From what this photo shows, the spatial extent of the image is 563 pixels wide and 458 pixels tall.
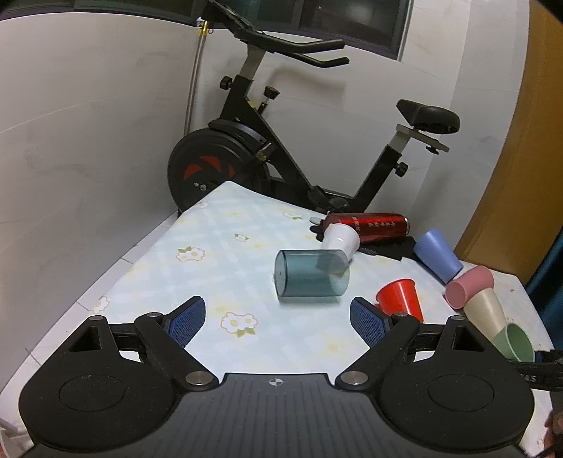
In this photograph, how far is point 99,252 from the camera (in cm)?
85.6

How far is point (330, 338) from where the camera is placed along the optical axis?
1.061 feet

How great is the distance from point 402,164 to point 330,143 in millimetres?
388

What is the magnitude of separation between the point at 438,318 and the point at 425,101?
96.5 centimetres

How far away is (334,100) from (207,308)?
102.4cm

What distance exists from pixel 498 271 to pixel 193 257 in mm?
802

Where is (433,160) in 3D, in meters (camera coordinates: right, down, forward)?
(0.688, -0.347, 1.008)

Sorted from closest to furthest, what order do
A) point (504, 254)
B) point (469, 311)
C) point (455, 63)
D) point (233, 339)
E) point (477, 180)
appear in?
point (233, 339) → point (469, 311) → point (504, 254) → point (477, 180) → point (455, 63)

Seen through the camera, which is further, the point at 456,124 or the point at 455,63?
the point at 455,63

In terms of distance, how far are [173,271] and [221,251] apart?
8.9cm

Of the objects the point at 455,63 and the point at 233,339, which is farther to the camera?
the point at 455,63

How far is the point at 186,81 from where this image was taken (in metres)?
1.024

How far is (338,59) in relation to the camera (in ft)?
2.771

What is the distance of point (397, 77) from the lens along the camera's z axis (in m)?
0.888

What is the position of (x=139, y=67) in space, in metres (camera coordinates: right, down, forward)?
(-0.524, -0.629, 0.725)

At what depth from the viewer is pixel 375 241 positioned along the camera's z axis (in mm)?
501

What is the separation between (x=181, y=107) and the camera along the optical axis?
42.30 inches

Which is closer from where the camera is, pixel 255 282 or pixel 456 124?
pixel 255 282

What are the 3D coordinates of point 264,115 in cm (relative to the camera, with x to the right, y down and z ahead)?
(-7.7, -56.2, 112.2)

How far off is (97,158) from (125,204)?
263 millimetres

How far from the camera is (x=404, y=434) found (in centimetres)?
3.8

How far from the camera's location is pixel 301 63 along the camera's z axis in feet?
3.160

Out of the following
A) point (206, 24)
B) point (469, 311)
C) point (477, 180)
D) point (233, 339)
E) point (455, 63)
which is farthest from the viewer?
point (206, 24)
